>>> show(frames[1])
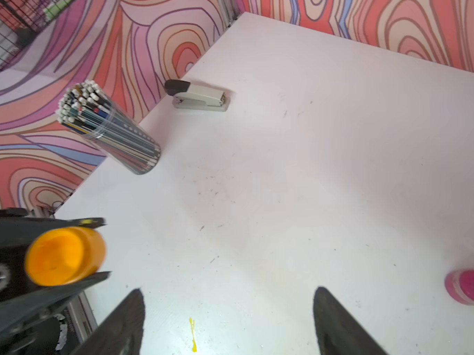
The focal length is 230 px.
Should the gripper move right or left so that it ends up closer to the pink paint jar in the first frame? right
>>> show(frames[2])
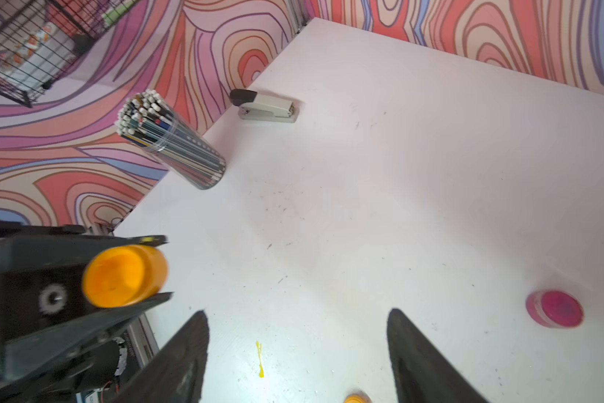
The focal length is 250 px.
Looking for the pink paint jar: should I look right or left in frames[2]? right
